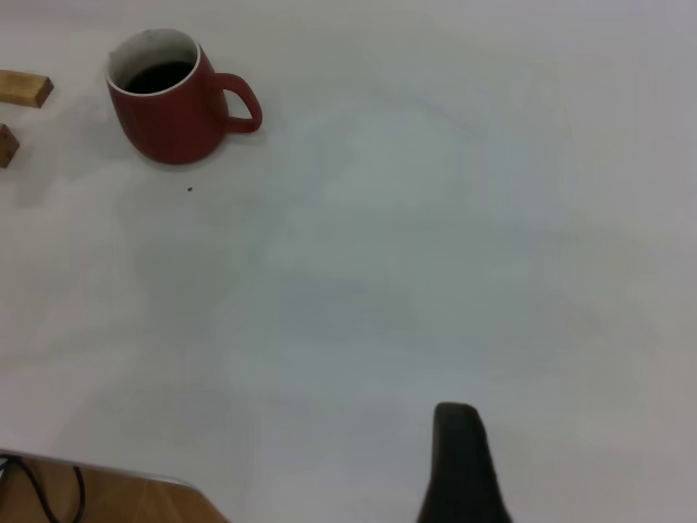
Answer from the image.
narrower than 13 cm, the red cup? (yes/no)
yes
